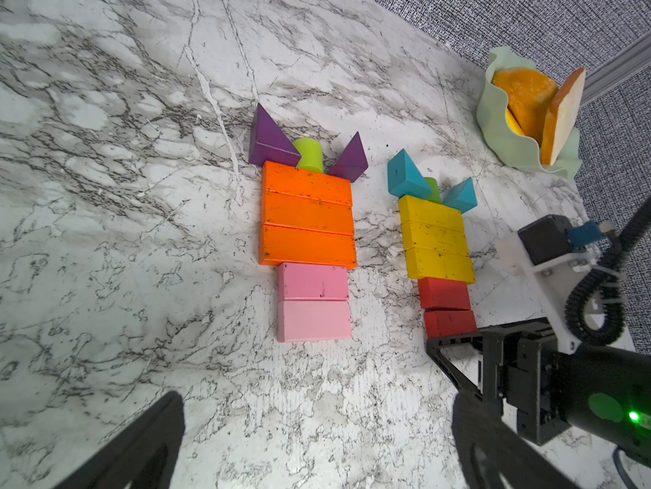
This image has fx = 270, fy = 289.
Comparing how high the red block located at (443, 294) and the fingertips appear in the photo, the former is higher.
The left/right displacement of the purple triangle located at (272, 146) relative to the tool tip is 0.03 m to the left.
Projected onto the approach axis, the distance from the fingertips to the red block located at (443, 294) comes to 0.17 m.
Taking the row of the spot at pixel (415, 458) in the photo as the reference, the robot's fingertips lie above it.
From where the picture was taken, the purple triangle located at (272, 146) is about 0.23 m away.
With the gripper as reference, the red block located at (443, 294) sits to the right.
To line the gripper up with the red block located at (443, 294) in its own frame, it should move 0.14 m to the right and 0.08 m down.
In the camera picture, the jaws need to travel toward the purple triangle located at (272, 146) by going up.
